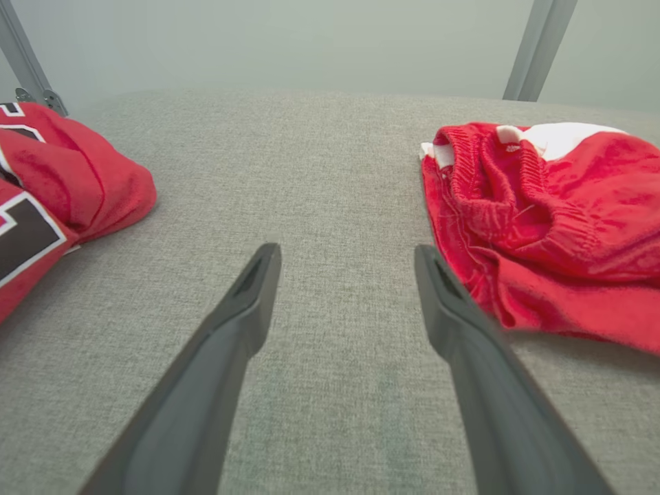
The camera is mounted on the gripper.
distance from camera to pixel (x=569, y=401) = 13.7cm
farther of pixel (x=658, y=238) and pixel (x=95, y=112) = pixel (x=95, y=112)
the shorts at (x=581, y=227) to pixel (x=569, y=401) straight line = 7.2cm
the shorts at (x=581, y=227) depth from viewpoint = 13.5cm
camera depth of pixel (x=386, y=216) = 20.8cm
